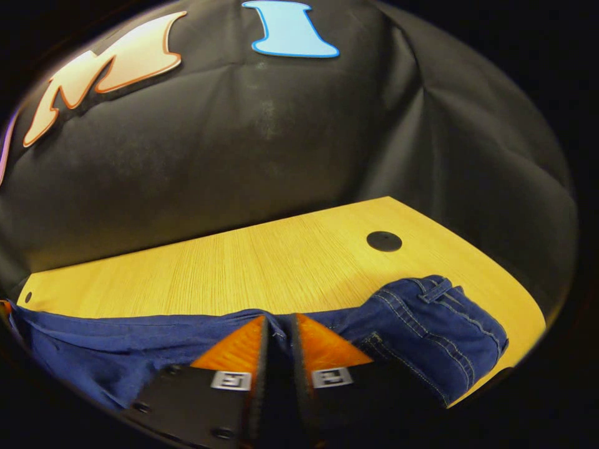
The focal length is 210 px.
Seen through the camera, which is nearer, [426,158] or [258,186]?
[258,186]

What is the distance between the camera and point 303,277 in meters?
0.224

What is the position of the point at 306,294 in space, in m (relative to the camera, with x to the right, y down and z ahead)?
(0.008, 0.083, 0.200)

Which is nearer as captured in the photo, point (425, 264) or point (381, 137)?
point (425, 264)

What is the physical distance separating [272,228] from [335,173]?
0.164 metres

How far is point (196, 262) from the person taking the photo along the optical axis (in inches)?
9.97

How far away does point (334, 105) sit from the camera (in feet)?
0.949

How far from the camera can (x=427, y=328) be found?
0.406 ft

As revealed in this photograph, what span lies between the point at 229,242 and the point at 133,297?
0.176 metres

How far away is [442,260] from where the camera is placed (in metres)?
0.223

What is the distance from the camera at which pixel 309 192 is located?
35.2 cm

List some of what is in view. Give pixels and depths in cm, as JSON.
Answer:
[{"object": "waist", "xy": [429, 324], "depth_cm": 12.5}, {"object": "bare wooden tabletop", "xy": [267, 262], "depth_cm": 25.0}]

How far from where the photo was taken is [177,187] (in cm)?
24.6

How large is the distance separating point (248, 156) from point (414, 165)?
0.403 m

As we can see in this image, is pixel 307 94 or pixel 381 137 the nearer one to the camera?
pixel 307 94

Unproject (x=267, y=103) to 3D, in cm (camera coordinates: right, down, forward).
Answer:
(-4.2, -20.5, 24.5)

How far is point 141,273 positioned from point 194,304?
127mm

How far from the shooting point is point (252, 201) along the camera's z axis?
0.311 metres
